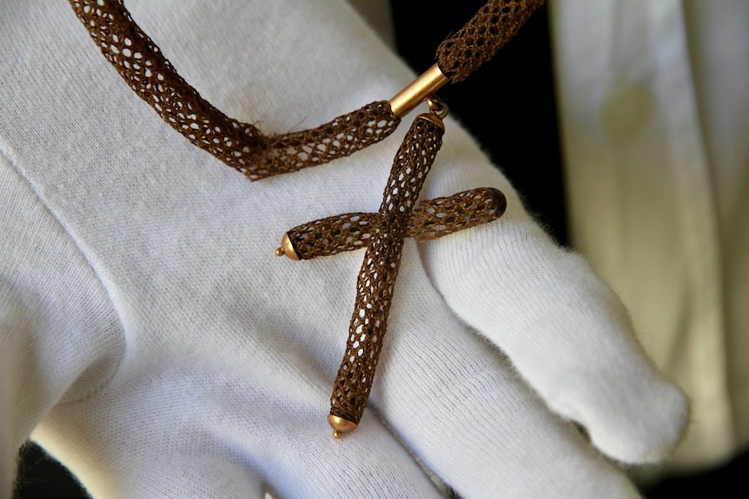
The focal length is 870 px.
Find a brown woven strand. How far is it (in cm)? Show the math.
Position in the image: (382, 270)
Edges: (343, 416), (424, 119)
Size in pixels = √((424 - 343)² + (416 - 119)²) = 308 px
Real size ≈ 6.3 cm
Depth = focal length × real size / size in pixels = 870 × 6.3 / 308 = 17.8 cm
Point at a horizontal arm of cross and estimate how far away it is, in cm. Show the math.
Position in the image: (416, 226)
Edges: (282, 245), (505, 203)
Size in pixels = √((505 - 282)² + (245 - 203)²) = 227 px
Real size ≈ 4.7 cm
Depth = focal length × real size / size in pixels = 870 × 4.7 / 227 = 18.0 cm
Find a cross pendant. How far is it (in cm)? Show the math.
Position in the image: (386, 252)
Edges: (334, 434), (446, 108)
Size in pixels = √((446 - 334)² + (434 - 108)²) = 345 px
Real size ≈ 7.1 cm
Depth = focal length × real size / size in pixels = 870 × 7.1 / 345 = 17.9 cm
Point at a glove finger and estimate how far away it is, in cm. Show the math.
Position in the image: (561, 336)
Edges: (465, 234), (673, 445)
Size in pixels = √((673 - 465)² + (445 - 234)²) = 296 px
Real size ≈ 5.6 cm
Depth = focal length × real size / size in pixels = 870 × 5.6 / 296 = 16.5 cm
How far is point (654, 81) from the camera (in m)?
0.233
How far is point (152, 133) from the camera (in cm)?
18.2
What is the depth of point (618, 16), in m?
0.230
